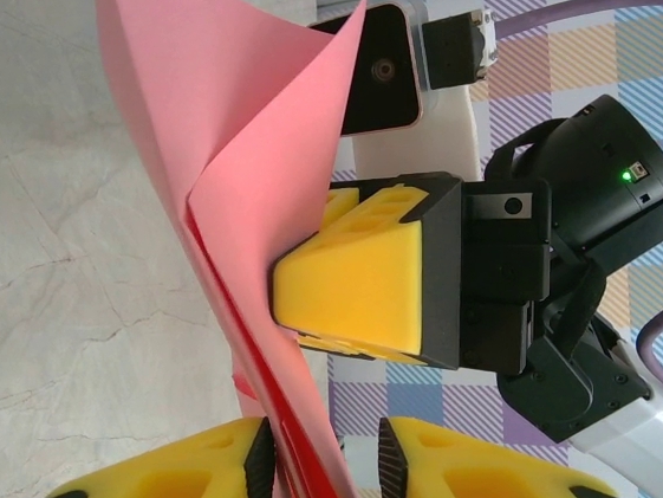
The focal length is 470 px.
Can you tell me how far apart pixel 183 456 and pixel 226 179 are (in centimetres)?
5.4

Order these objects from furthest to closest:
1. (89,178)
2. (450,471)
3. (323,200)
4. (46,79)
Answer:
1. (89,178)
2. (46,79)
3. (323,200)
4. (450,471)

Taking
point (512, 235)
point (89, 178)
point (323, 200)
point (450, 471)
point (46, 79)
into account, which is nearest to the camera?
point (450, 471)

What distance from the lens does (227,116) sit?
0.097 meters

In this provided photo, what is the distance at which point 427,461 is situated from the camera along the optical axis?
0.069m

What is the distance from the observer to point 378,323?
0.376 feet

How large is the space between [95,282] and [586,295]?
0.853 ft

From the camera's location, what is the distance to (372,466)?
72.9 centimetres

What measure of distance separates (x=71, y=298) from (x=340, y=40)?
20.4 cm

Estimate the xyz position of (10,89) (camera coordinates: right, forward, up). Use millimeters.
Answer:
(-150, 214, 75)

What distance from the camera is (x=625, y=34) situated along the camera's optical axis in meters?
0.656

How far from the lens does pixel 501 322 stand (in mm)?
160

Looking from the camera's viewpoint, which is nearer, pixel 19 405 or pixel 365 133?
pixel 365 133

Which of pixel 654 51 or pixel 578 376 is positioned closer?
pixel 578 376

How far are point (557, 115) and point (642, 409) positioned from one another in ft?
1.761

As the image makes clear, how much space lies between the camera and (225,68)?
0.317 ft

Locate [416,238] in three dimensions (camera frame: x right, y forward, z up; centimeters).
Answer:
(2.1, 11.6, 0.3)

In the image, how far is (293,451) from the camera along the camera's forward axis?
3.60 inches

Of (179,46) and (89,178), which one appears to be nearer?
(179,46)

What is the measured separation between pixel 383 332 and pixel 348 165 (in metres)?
0.619

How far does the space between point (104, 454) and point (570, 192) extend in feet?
0.923

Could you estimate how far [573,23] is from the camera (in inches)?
26.55

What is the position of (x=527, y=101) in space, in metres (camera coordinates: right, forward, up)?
(0.287, 0.687, 0.216)
